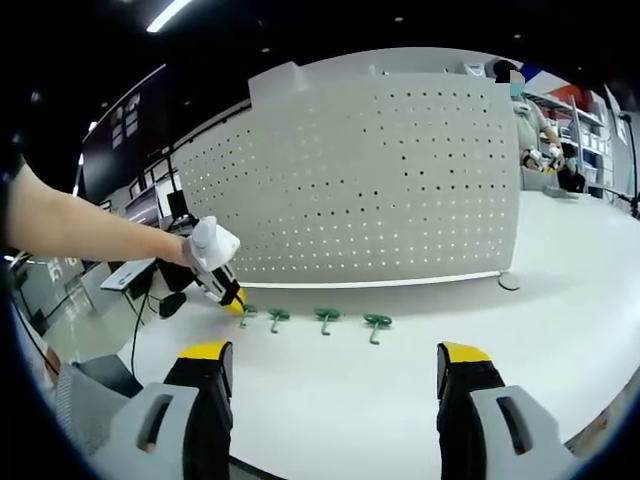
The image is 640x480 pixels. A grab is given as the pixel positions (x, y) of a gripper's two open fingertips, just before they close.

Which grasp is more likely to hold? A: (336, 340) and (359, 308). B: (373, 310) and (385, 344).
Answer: B

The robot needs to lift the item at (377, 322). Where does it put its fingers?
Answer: [[358, 323], [396, 326]]

